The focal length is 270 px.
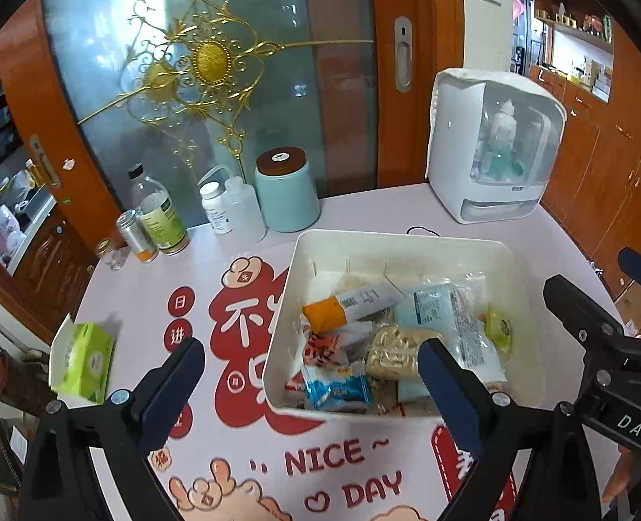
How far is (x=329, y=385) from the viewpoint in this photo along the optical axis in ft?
0.843

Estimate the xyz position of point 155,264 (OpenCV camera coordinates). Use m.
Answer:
(-0.342, 0.006, 0.490)

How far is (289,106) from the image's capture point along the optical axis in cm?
45.8

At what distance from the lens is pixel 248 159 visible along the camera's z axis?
512 mm

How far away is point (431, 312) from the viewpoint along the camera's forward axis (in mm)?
305

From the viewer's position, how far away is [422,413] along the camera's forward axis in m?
0.266

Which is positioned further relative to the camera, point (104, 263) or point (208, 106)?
point (104, 263)

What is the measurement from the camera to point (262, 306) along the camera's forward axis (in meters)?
0.408

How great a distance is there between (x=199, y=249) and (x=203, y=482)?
420 mm

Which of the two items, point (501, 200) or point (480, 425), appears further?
point (501, 200)

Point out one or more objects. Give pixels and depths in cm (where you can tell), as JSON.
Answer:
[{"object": "blue-and-white packet", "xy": [337, 388], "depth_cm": 25.5}, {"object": "orange-ended packet", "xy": [345, 307], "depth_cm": 32.4}, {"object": "glass bottle", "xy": [158, 212]}, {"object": "pale blue pack", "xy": [447, 315], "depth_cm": 29.2}, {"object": "cream plastic bin", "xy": [403, 243], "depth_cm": 37.0}, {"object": "green tissue box", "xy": [83, 360], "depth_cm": 27.5}]

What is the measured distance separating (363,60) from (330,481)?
65.5 cm

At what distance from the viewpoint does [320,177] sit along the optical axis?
596mm

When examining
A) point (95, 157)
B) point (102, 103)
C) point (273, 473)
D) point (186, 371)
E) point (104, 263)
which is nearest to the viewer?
point (186, 371)

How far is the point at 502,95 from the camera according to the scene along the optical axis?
0.325 m

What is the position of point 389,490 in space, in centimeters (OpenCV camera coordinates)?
(8.4, 26.2, 22.1)

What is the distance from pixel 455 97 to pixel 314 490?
590mm

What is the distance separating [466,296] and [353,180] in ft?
1.326
